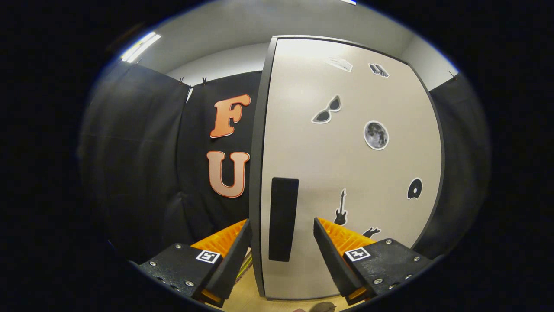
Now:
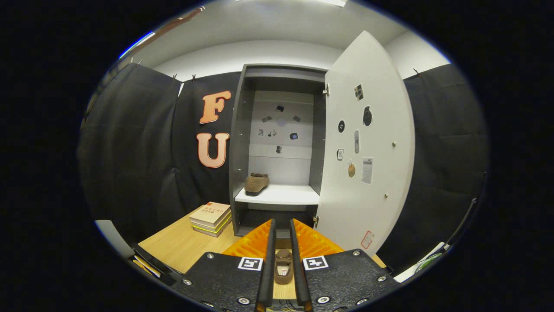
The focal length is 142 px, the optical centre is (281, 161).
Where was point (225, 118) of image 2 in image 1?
[243, 130]
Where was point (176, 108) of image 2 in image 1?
[182, 119]
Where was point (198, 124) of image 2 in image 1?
[209, 138]
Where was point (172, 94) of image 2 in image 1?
[178, 101]
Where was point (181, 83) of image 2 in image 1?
[189, 88]
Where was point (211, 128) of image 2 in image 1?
[225, 144]
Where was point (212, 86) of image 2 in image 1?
[227, 90]
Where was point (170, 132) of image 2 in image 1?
[176, 148]
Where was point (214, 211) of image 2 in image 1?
hidden
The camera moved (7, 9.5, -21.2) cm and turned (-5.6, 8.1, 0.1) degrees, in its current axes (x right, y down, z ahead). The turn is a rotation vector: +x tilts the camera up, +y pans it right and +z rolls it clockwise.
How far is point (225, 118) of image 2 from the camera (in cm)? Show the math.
Same point in image 1: (243, 130)
Lens distortion: too large to triangulate
Estimated depth ≈ 93.5 cm
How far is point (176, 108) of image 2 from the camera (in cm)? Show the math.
Same point in image 1: (182, 119)
Lens distortion: too large to triangulate
Estimated depth ≈ 92.6 cm
